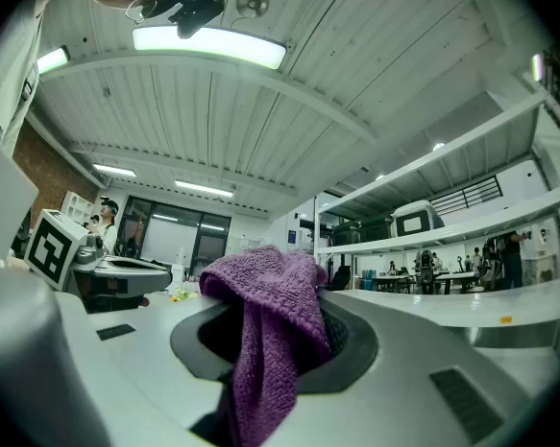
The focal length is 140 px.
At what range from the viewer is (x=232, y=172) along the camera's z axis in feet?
8.671

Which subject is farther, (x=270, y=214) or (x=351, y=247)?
(x=270, y=214)

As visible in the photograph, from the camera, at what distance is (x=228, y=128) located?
1665 mm

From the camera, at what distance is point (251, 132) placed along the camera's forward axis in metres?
1.750

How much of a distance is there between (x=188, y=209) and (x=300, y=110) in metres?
4.176

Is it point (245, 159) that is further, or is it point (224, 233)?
point (224, 233)

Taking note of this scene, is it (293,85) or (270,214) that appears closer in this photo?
(293,85)

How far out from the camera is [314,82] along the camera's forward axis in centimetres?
104.4

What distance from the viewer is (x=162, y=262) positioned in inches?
135.57

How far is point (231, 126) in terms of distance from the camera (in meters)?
1.636

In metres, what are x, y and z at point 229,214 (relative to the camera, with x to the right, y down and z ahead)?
(-1.586, -0.277, 4.361)

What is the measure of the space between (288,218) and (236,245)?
212.4 centimetres

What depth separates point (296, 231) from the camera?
5164 mm

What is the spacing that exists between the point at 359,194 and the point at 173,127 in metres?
2.517

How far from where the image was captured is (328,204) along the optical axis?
54.39 inches

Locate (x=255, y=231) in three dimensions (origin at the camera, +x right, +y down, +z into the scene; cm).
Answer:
(-75.4, 26.0, 452.2)

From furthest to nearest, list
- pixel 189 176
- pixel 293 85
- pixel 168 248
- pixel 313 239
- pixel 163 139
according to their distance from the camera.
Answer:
pixel 313 239, pixel 168 248, pixel 189 176, pixel 163 139, pixel 293 85

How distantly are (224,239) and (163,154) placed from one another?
288.1 cm

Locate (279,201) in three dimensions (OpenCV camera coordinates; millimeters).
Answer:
(-24, -584, 3889)

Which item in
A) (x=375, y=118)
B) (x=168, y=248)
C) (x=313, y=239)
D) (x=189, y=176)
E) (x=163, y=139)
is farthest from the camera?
(x=313, y=239)

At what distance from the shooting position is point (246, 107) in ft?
4.523

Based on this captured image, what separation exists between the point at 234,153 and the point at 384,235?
2.309 m

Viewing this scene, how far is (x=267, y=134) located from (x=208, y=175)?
1.379m
